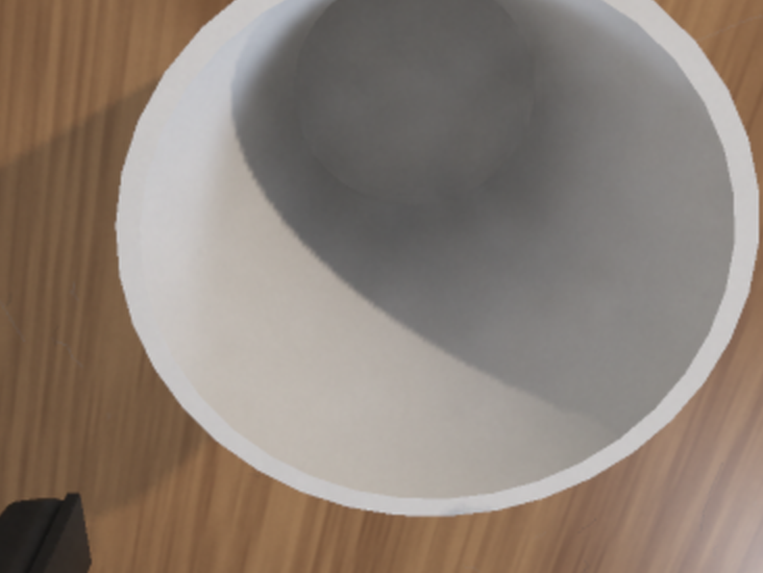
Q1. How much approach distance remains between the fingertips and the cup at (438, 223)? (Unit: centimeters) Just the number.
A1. 10.6

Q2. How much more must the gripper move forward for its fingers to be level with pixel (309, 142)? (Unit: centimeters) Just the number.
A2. 11.5

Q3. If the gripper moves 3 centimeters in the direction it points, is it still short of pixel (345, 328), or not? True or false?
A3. true

